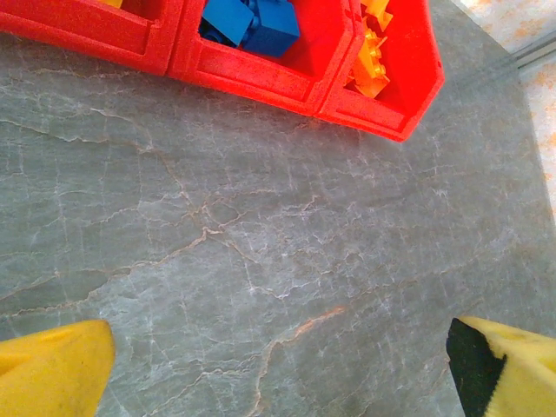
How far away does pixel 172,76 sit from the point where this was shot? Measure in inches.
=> 8.5 inches
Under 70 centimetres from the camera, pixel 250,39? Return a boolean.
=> true
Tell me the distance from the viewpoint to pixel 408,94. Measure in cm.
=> 33.6 centimetres
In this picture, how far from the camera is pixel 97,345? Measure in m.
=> 0.088 metres
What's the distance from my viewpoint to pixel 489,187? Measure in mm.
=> 500 millimetres
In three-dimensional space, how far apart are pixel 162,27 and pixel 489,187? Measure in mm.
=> 495 millimetres
